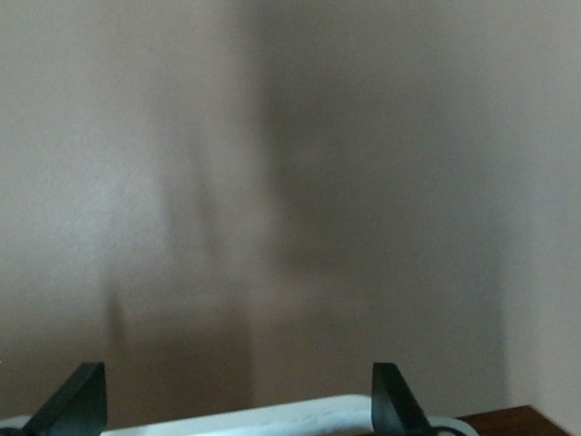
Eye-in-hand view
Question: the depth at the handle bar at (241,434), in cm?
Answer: 16.7

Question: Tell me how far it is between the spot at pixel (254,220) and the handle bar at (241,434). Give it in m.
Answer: 0.145

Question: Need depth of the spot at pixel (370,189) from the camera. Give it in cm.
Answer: 30.0

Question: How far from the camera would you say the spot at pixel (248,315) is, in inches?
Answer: 11.7

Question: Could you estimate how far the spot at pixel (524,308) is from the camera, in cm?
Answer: 33.0

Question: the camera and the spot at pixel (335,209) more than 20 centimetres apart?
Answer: yes

